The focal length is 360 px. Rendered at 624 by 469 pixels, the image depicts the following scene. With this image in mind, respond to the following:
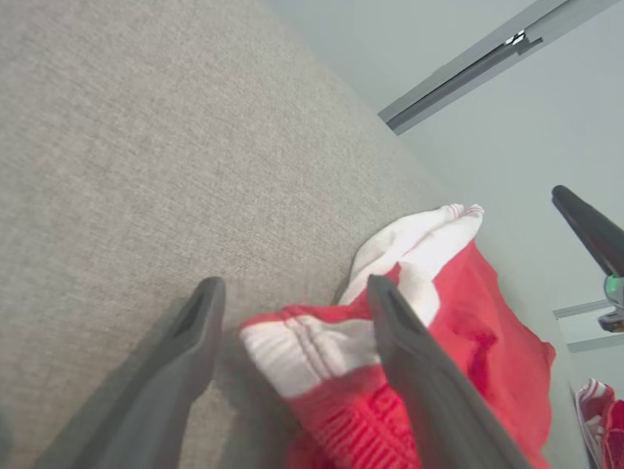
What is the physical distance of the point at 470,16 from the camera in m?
0.521

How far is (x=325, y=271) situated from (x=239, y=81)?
10.0 cm

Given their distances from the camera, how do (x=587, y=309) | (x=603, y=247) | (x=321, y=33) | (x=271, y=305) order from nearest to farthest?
(x=271, y=305), (x=603, y=247), (x=321, y=33), (x=587, y=309)

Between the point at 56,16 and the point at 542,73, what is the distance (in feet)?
2.213

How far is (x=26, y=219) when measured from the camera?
0.287ft

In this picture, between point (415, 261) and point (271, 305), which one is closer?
point (271, 305)

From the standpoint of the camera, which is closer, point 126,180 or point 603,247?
point 126,180

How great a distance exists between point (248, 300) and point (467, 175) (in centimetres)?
73.4

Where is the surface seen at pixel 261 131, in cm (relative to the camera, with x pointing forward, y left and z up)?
(17.3, 2.4, 4.8)

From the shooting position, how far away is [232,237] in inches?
5.23

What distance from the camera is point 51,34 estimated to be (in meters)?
0.114

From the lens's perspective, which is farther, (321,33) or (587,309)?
(587,309)

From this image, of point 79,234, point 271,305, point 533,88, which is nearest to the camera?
point 79,234

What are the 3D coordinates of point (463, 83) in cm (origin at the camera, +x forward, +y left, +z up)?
(60.7, -24.5, 24.5)

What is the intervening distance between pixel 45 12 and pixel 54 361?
112 millimetres

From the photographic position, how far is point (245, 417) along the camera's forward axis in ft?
0.356

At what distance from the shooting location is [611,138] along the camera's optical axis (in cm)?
67.4

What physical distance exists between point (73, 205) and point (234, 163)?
66mm

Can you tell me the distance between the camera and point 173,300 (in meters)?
0.107

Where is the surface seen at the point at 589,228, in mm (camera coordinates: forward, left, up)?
(268, -205, 4)

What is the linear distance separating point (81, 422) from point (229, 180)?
94 mm

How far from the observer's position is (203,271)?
118 mm

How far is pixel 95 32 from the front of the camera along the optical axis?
0.128m
